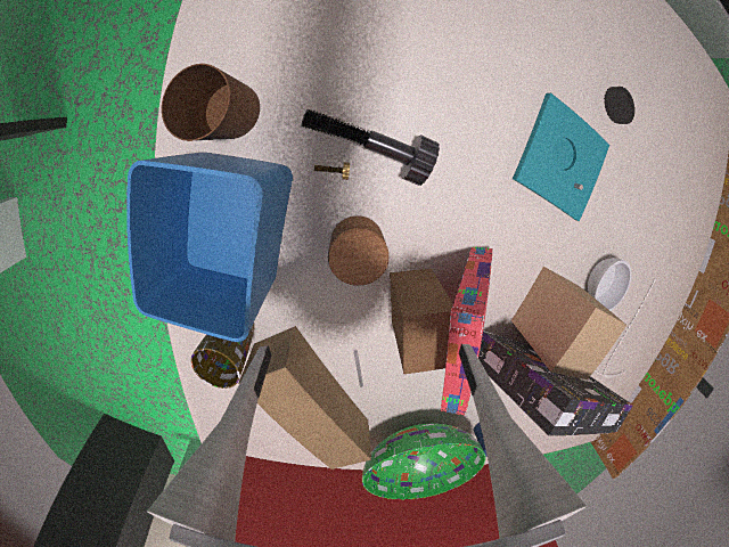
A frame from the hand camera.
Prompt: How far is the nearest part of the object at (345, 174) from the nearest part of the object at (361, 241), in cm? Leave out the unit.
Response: 3

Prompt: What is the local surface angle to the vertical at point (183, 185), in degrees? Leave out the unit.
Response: 0

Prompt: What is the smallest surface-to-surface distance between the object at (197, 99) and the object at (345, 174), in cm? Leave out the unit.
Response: 6

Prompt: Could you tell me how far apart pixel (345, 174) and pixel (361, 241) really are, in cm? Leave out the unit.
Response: 6

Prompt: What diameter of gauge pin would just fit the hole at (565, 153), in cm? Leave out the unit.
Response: 3

